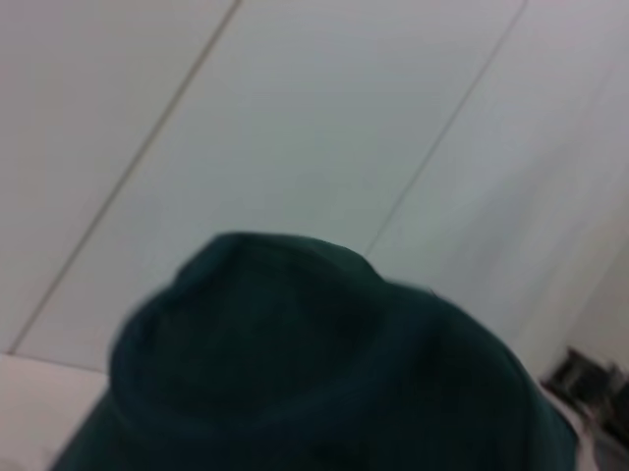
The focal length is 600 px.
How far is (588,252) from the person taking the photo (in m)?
1.419

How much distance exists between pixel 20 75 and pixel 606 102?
3.348ft

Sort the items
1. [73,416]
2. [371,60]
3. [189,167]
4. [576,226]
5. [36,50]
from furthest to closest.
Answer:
1. [576,226]
2. [371,60]
3. [189,167]
4. [73,416]
5. [36,50]

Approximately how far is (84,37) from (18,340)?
24.3cm

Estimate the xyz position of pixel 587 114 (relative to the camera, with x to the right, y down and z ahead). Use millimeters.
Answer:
(488, -218, 1059)

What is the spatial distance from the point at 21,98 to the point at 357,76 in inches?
12.90

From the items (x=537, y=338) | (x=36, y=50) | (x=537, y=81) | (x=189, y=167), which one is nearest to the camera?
(x=36, y=50)

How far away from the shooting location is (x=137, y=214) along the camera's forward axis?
1.656ft

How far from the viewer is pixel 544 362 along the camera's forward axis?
1587 millimetres

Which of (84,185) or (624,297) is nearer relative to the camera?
(84,185)

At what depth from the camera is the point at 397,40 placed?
0.632 metres

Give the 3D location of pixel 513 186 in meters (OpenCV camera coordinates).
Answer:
(0.334, -0.084, 0.980)

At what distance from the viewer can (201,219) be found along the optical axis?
555 millimetres

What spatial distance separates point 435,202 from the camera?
2.727ft

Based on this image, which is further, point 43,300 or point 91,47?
point 43,300

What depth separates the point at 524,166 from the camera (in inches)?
38.35

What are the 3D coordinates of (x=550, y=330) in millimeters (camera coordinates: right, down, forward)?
(598, 227, 1489)

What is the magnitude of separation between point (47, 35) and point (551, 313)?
4.328ft

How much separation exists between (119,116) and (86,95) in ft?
0.097

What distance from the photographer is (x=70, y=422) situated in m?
0.448

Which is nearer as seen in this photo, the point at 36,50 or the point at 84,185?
the point at 36,50

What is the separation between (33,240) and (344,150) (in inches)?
12.95

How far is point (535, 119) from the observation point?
3.051 ft
